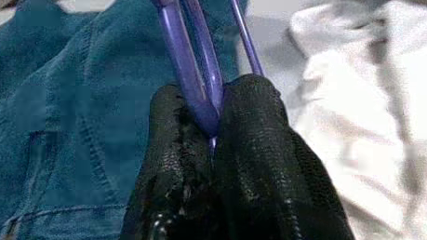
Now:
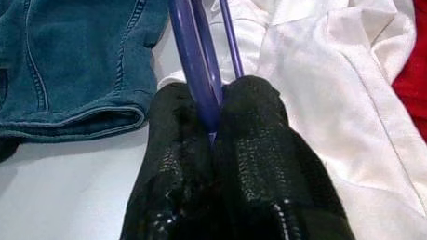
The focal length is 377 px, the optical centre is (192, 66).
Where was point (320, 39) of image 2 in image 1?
out of view
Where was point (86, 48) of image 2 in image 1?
hidden
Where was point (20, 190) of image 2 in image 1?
out of view
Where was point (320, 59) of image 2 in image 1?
out of view
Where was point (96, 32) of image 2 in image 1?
hidden
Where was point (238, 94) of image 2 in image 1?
on the gripper
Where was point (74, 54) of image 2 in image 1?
[144, 119]
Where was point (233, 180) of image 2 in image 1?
on the gripper
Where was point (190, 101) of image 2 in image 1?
on the gripper
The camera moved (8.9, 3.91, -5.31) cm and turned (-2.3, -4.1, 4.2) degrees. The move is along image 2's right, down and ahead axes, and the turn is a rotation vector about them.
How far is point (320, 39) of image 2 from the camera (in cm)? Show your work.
In image 1: out of view, so can't triangulate
Depth ≈ 20.3 cm
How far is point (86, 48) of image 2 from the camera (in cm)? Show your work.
In image 1: hidden, so can't triangulate
Depth ≈ 33.0 cm
